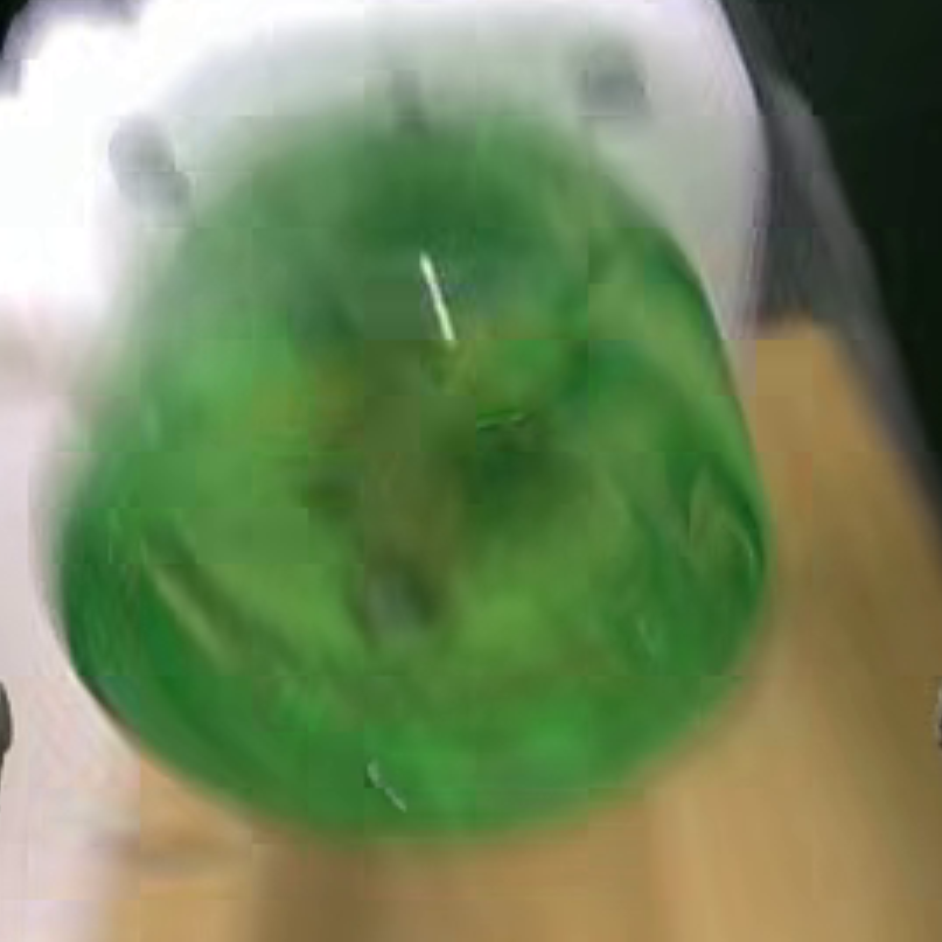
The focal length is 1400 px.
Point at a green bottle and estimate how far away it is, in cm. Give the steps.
Location: (414, 534)
Edge pixels: (409, 124), (409, 835)
Apparent size = 835 - 124 = 711 px
Actual size ~ 5.2 cm
Depth = focal length * actual size / apparent size = 1400 * 5.2 / 711 = 10.2 cm
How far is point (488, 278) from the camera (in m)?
0.094
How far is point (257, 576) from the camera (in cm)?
9.9
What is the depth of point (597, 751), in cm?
10.1
